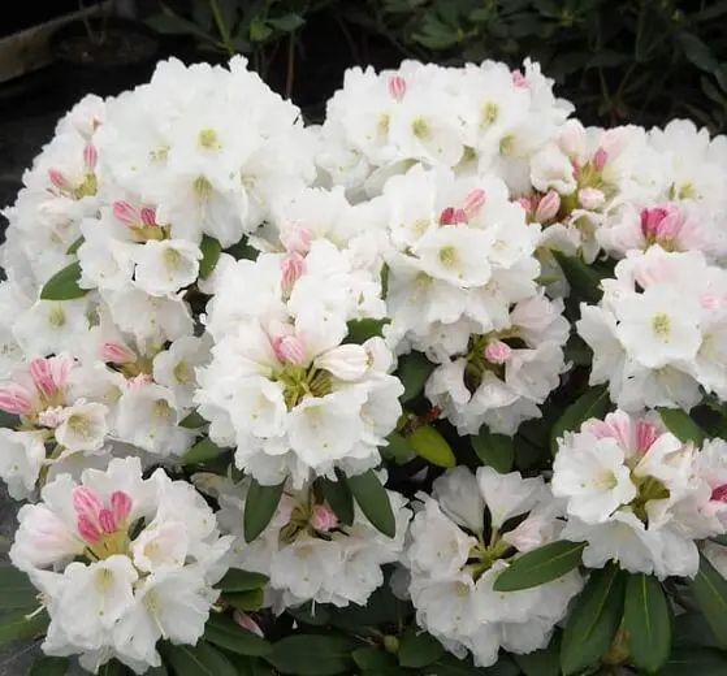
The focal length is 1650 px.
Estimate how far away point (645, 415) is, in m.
1.173
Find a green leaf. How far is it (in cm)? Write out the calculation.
Pixel: (647, 623)
Opposite edges: (641, 573), (652, 672)
Apparent size = √((652 - 641)² + (672 - 573)²) = 100 px
Real size ≈ 7.0 cm
Distance from the camera = focal length × real size / apparent size = 1650 × 7.0 / 100 = 115.5 cm
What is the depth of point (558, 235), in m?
1.234
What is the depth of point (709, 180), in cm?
127.9
